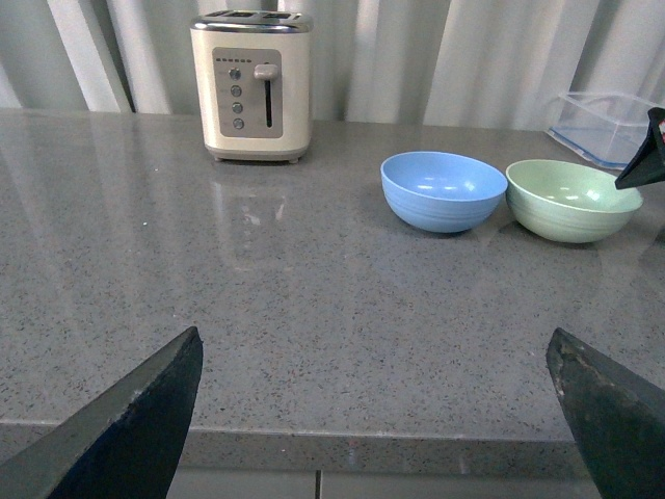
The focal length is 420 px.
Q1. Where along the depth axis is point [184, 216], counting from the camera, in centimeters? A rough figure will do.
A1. 46 centimeters

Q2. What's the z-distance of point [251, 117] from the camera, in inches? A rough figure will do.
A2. 21 inches

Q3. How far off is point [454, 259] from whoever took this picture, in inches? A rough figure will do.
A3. 16 inches

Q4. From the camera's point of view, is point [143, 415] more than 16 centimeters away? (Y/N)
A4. N

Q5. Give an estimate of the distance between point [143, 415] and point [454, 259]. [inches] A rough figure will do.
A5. 14 inches

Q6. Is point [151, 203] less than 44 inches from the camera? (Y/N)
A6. Y

